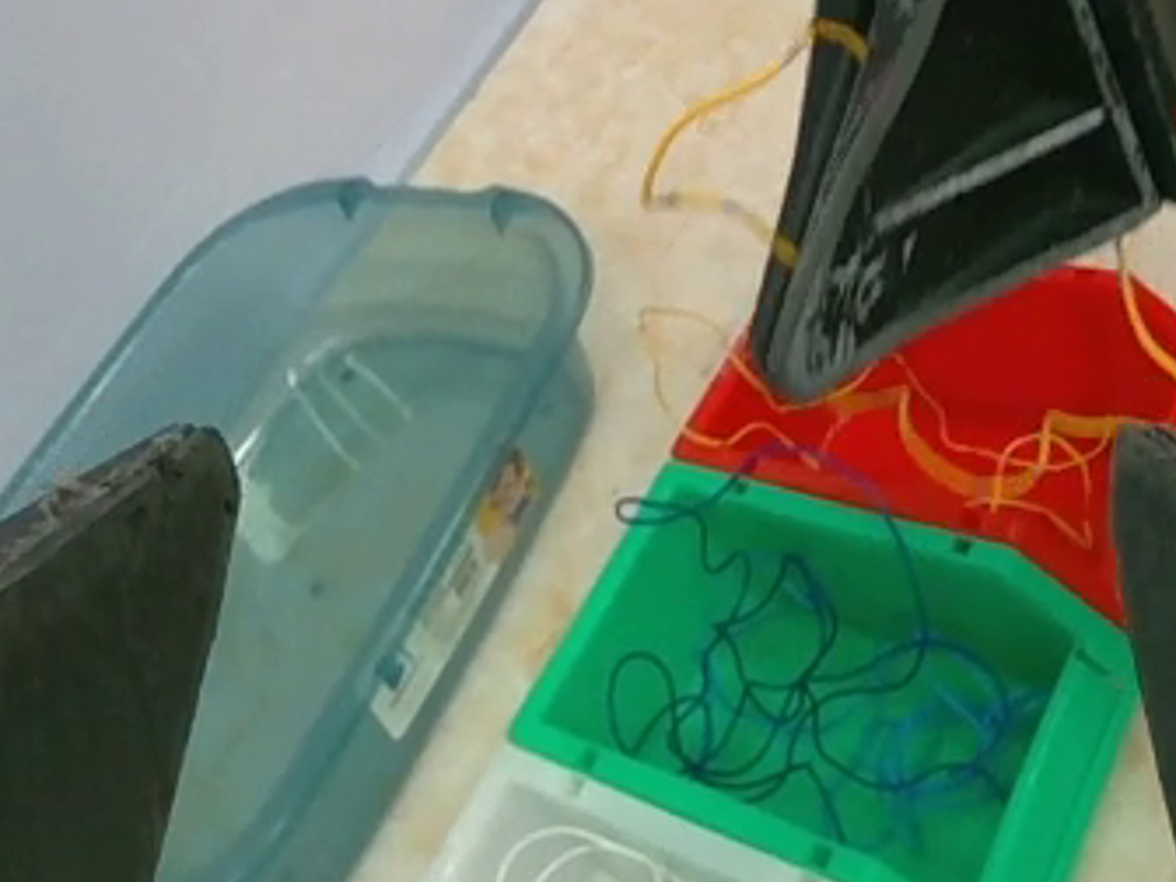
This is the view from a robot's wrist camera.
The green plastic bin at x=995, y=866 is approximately 11.6cm in width.
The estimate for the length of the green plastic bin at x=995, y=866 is 18.3cm.
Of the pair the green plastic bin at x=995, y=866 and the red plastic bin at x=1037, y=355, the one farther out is the red plastic bin.
